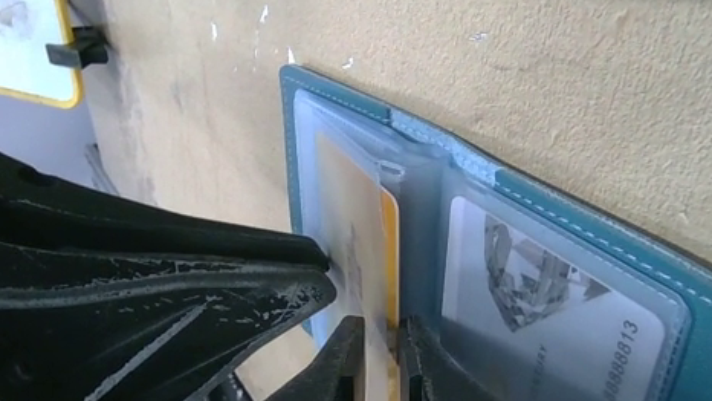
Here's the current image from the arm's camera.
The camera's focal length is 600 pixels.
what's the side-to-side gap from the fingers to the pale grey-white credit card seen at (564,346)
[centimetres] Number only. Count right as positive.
3.6
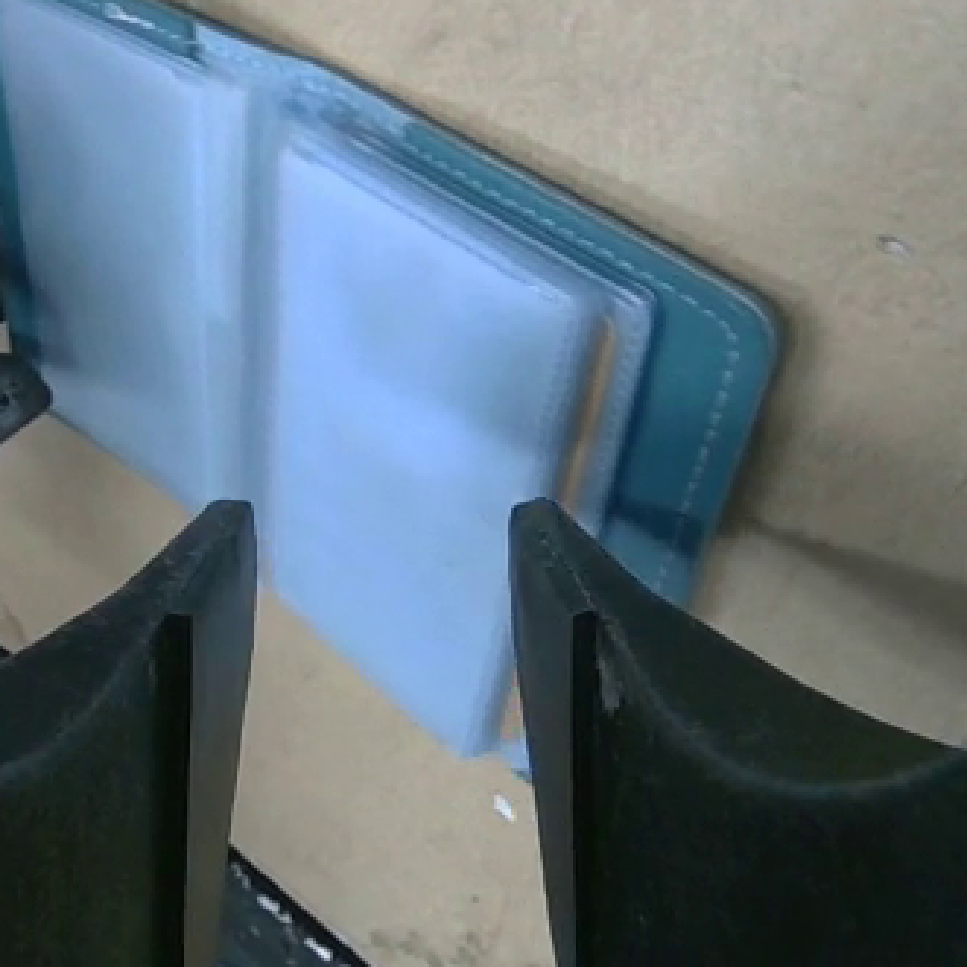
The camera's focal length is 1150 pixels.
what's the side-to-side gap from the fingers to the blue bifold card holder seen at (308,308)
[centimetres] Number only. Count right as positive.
-1.1
